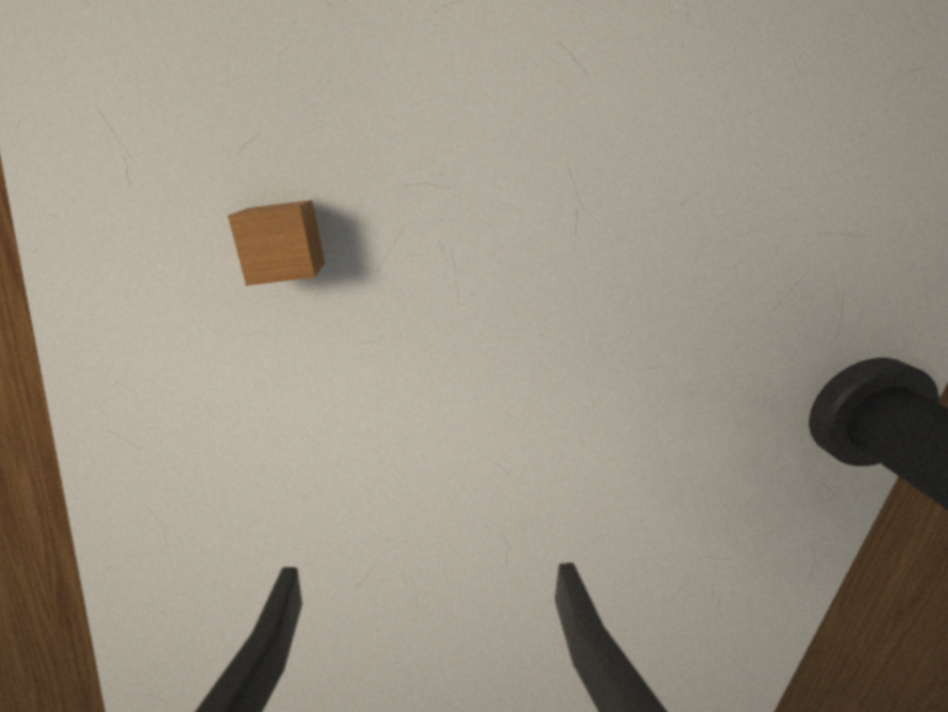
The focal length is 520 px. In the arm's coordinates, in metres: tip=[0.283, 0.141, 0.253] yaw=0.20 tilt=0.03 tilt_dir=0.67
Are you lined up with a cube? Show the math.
Cube: pixel (278, 241)
Where the gripper would land: (417, 308)
Error right in the picture ≈ -0.083 m
Error up in the picture ≈ 0.055 m
Picture right, in the arm's axes = (cos(yaw), sin(yaw)) = (cos(0.20), sin(0.20)) = (0.980, 0.199)
Picture up, in the arm's axes = (-sin(yaw), cos(yaw)) = (-0.199, 0.980)
Move = error right * picture right + error up * picture up = -0.083 * (0.980, 0.199) + 0.055 * (-0.199, 0.980) = (-0.092, 0.037) m
Goal = tip + move = (0.283, 0.141) + (-0.092, 0.037) = (0.191, 0.178) m
Length of the move = sqrt((-0.092)^2 + 0.037^2) = 0.099 m
Lined up (within 0.02 m)? 0.099 >= 0.02, so no
